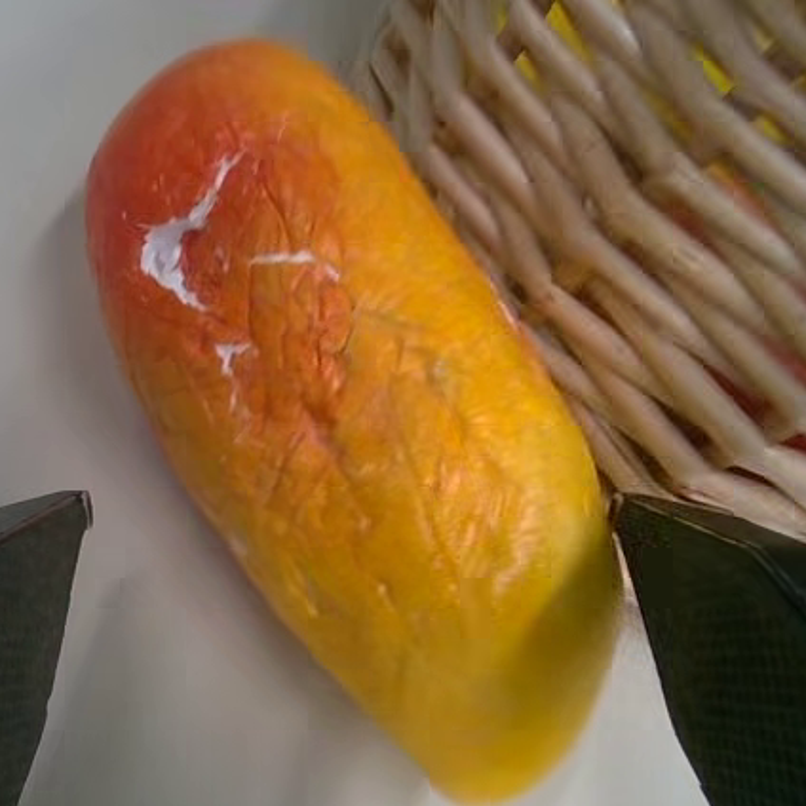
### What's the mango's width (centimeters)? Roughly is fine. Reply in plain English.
5 centimeters or so.

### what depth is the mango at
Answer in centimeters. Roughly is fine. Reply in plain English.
9 centimeters or so.

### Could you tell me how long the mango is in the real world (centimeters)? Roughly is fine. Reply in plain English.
Somewhere around 10 centimeters.

